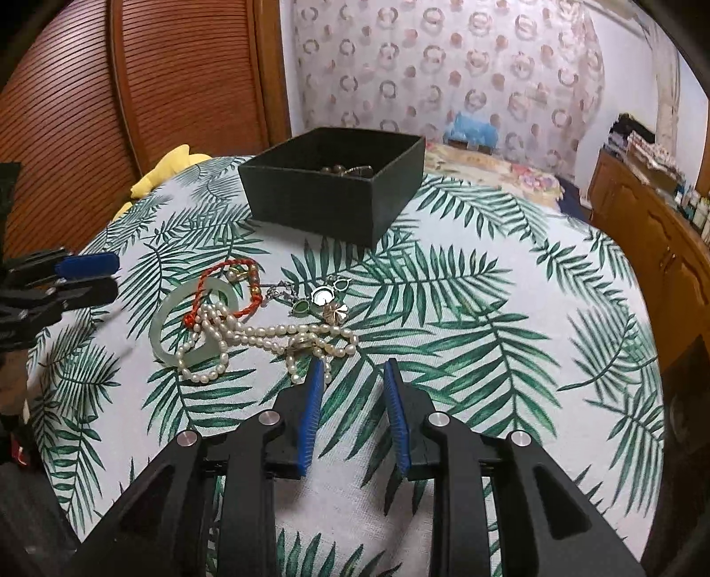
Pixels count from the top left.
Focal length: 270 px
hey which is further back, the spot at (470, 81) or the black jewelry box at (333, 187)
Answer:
The spot at (470, 81)
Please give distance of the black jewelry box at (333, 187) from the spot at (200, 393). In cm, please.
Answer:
15.4 cm
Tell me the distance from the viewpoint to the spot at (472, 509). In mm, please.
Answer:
44 mm
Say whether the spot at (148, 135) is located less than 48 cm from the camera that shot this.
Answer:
No
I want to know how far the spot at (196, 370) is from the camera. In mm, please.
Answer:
140 mm
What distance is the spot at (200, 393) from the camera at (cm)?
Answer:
13.2 cm
